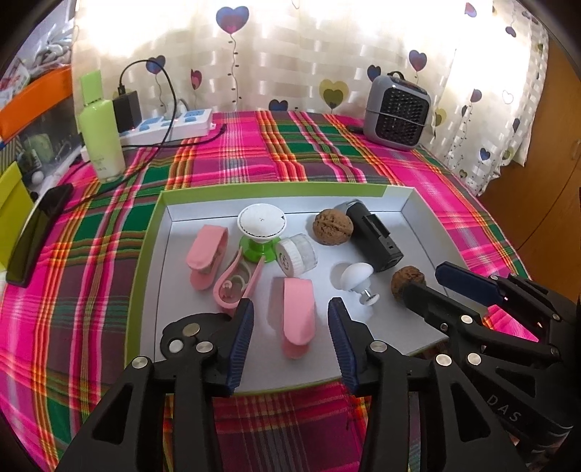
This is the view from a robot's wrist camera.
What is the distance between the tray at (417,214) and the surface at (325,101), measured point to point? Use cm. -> About 39.8 centimetres apart.
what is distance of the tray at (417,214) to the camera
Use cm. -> Somewhere near 20.0 centimetres.
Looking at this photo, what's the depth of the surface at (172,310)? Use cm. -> It's about 13.2 centimetres away.
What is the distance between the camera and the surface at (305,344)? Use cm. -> Its depth is about 10.9 centimetres.
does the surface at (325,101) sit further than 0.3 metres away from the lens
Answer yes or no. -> Yes.
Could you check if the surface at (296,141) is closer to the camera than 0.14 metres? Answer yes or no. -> No.
